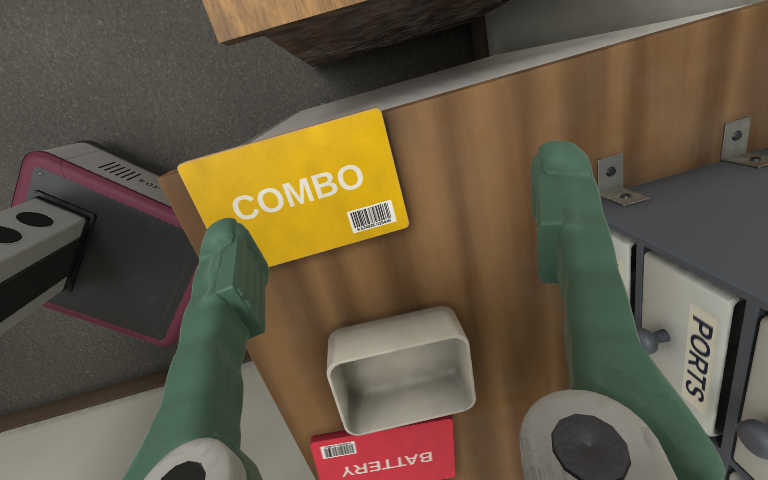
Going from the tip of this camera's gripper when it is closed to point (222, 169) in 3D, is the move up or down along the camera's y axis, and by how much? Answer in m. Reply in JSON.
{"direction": "up", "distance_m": 0.038}

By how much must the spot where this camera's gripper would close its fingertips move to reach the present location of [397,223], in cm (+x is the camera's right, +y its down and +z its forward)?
(0.9, -0.3, 13.7)

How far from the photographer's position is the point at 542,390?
0.367m

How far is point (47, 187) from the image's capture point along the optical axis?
2.582 ft

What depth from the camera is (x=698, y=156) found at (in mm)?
286

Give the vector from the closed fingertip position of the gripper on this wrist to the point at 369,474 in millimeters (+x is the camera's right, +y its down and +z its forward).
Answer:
(-16, 250, 241)

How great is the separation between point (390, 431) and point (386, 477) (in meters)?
0.066

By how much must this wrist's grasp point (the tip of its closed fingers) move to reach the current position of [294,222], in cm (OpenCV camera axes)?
(-6.5, -0.3, 12.8)

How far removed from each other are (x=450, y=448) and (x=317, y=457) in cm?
13.4

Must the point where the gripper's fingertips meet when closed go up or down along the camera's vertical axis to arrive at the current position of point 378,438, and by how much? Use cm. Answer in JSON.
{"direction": "down", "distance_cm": 20.3}

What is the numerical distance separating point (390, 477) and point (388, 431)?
67 mm

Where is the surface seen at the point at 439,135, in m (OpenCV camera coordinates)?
(0.039, -0.074, 0.259)

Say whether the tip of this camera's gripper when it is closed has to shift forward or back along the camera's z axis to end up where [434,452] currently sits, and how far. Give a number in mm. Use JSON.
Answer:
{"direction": "forward", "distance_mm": 238}

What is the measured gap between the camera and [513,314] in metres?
0.327

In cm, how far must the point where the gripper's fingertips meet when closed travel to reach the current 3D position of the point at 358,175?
12.7

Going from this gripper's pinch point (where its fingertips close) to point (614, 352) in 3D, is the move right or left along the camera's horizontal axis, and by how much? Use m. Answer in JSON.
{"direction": "right", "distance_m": 0.038}

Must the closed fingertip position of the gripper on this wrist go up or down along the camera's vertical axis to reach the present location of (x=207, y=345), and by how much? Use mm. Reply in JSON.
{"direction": "down", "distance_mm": 36}

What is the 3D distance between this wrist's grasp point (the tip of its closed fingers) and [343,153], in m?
0.127

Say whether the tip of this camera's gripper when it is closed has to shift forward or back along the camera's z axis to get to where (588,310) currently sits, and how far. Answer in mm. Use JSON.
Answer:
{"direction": "back", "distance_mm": 65}

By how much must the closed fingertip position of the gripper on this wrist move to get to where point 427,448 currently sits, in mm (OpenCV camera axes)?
(43, 220, 235)
